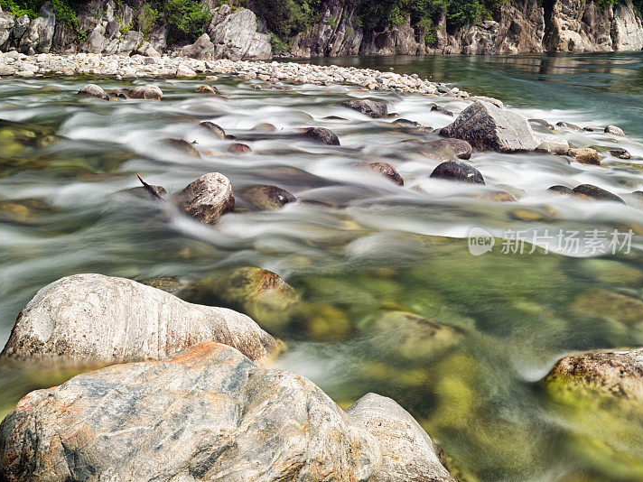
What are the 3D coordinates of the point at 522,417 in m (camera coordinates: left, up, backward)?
(-1.03, -0.90, -2.52)

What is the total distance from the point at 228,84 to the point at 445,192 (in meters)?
13.2

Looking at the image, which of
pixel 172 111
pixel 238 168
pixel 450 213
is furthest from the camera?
pixel 172 111

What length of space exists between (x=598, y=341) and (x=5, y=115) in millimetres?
11066

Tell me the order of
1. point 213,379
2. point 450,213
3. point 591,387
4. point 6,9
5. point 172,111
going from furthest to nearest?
1. point 6,9
2. point 172,111
3. point 450,213
4. point 591,387
5. point 213,379

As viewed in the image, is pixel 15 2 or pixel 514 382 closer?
pixel 514 382

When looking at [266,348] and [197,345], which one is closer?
[197,345]

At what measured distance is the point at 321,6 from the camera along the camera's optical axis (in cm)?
4208

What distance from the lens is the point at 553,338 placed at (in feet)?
10.4

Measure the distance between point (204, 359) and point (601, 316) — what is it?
2.85 metres

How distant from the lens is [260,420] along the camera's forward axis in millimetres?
1562

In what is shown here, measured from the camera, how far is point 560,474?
2.18 m

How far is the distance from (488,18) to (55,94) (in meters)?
52.0

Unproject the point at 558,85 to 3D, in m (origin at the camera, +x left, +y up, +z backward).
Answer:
(-10.10, 6.65, -21.02)

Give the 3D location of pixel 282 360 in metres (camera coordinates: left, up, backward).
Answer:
(0.23, -0.69, -2.78)

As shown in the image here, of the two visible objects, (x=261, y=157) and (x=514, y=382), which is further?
(x=261, y=157)

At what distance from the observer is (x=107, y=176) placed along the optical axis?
638 cm

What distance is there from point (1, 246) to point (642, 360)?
4.72m

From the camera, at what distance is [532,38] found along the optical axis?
5660cm

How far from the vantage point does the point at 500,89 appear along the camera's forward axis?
1946cm

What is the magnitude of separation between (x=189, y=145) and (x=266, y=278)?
4.80 meters

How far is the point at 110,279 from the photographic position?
2.44 m

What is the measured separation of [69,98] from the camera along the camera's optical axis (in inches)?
463
